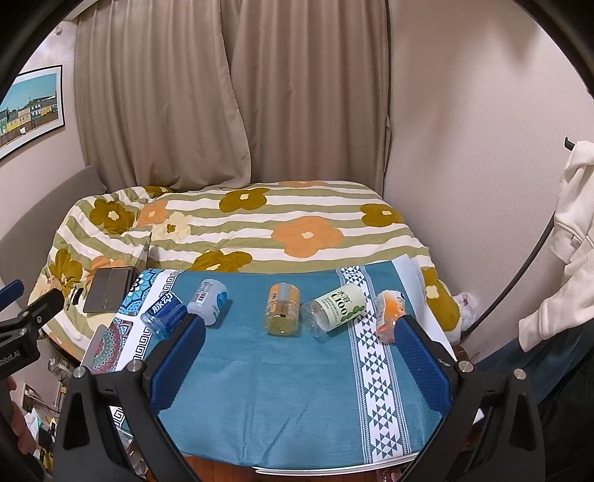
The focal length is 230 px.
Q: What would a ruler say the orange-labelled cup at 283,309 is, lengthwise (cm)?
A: Roughly 9.6 cm
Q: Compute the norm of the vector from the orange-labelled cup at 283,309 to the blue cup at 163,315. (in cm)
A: Roughly 22.2 cm
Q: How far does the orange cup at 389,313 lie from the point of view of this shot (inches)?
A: Roughly 14.0 in
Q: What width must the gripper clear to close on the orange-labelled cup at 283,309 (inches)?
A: Roughly 2.2 in
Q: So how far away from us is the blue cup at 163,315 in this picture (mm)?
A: Roughly 355 mm
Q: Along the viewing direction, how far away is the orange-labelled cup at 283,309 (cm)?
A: Roughly 36.9 cm
